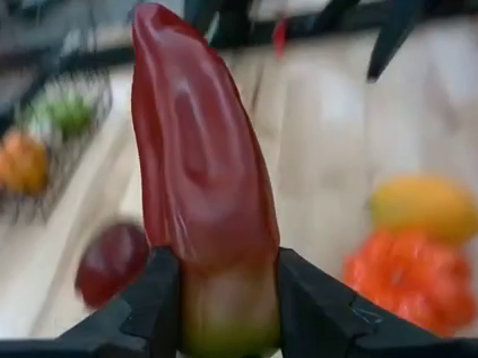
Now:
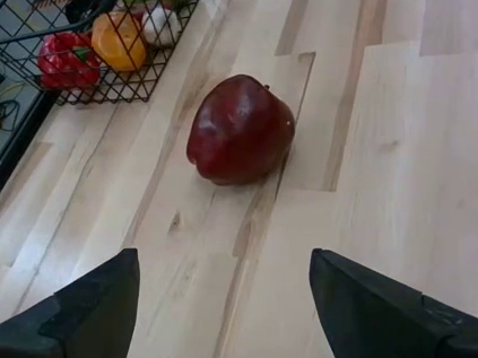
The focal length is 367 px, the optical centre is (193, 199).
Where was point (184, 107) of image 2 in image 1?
[80, 230]
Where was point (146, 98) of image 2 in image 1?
[43, 219]
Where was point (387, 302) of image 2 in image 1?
on the gripper
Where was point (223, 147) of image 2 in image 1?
[106, 287]
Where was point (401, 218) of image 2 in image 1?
hidden
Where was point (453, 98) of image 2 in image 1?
[300, 236]
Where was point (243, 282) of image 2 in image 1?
out of view
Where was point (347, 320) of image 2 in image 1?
on the gripper
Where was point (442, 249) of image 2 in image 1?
out of view
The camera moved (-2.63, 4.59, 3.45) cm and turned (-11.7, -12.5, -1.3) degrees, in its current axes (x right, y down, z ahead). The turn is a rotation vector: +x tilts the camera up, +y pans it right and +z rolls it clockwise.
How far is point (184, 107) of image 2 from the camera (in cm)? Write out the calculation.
Same point in image 1: (80, 230)
Lens distortion: small
With the camera's turn undone = (80, 230) rotated by (11.7, 12.5, 1.3) degrees = (164, 153)
Disparity in y = 153 - 107 = 46 px
Pixels from centre = 153 - 199 = -46 px
Depth = (focal length · move down - pixels from centre · move ahead) / disparity = (367 · 4.59 - (-46) · 3.45) / 46 = (1684.53 - (-158.7)) / 46 = 1843.23 / 46 = 40.1 cm
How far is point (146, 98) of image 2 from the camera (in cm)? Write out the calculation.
Same point in image 1: (43, 219)
Lens distortion: small
With the camera's turn undone = (43, 219) rotated by (11.7, 12.5, 1.3) degrees = (130, 142)
Disparity in y = 142 - 98 = 44 px
Pixels from centre = 142 - 199 = -57 px
Depth = (focal length · move down - pixels from centre · move ahead) / disparity = (367 · 4.59 - (-57) · 3.45) / 44 = (1684.53 - (-196.65)) / 44 = 1881.18 / 44 = 42.8 cm
